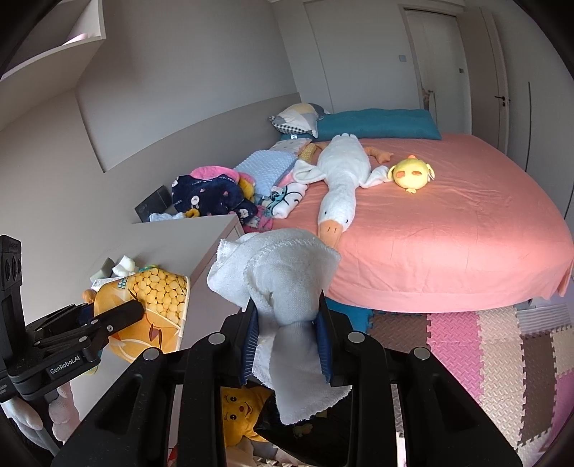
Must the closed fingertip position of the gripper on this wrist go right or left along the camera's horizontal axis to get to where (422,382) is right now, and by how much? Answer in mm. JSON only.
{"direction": "right", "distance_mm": 42}

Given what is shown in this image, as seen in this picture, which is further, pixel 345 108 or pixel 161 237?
pixel 345 108

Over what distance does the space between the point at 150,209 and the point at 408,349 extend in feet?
3.990

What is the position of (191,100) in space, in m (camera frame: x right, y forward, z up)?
(-0.487, 0.877, 0.717)

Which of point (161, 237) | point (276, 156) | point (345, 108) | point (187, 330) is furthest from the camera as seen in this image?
point (345, 108)

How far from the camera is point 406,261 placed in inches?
28.48

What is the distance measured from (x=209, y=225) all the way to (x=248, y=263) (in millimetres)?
370

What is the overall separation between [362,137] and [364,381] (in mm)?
1866

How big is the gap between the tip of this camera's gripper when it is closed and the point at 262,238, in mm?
42

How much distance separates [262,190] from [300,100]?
2.199m

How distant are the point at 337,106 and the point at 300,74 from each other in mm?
644

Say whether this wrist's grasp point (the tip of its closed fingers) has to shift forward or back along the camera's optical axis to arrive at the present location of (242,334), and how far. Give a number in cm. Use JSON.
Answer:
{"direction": "back", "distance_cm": 4.7}

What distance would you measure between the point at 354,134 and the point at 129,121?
1580 mm

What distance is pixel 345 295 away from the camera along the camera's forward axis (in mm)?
927

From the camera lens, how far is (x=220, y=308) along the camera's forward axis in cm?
42.1

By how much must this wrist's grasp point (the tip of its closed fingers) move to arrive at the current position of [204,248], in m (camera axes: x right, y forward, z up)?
(-0.158, 0.270, 0.023)

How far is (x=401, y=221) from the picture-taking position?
746mm

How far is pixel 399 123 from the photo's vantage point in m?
1.435

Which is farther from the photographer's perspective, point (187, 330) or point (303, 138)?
point (303, 138)

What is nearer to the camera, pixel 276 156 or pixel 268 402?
pixel 268 402

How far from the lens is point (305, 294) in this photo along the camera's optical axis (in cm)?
10.8

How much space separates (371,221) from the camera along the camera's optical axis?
778mm

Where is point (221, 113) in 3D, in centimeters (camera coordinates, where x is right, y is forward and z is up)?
(-38.9, 110.8, 76.1)

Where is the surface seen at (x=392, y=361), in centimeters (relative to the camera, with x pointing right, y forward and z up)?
(3.9, 6.6, -4.4)

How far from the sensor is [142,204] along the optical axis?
2.295 ft

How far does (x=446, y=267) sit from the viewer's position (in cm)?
66.8

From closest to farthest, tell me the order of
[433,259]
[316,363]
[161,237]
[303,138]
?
1. [316,363]
2. [161,237]
3. [433,259]
4. [303,138]
